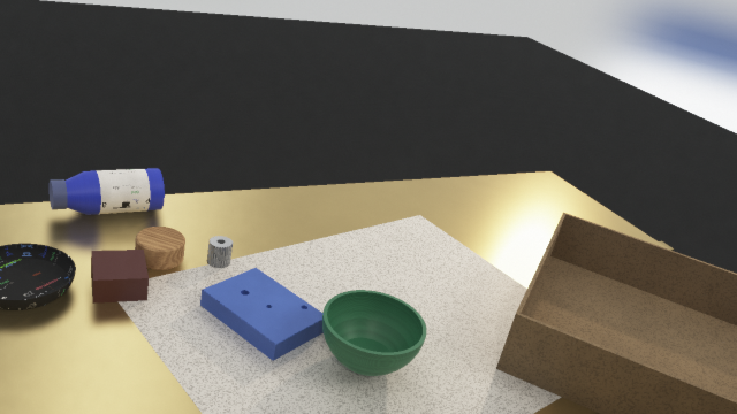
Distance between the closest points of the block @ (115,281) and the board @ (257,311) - 46 mm
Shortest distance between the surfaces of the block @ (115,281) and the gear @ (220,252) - 63 mm
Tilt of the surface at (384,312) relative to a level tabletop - 71°
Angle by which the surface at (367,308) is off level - 70°
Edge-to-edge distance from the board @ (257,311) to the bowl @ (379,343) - 13 mm
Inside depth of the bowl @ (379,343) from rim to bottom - 37 mm
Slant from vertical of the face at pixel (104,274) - 89°
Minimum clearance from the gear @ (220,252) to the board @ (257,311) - 34 mm
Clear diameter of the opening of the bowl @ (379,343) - 82 mm
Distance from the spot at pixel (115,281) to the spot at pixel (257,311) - 124 mm
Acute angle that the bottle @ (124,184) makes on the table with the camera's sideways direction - 29°
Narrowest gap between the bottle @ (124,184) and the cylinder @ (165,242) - 54 mm
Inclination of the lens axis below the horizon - 26°
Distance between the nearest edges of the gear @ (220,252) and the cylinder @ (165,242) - 22 mm
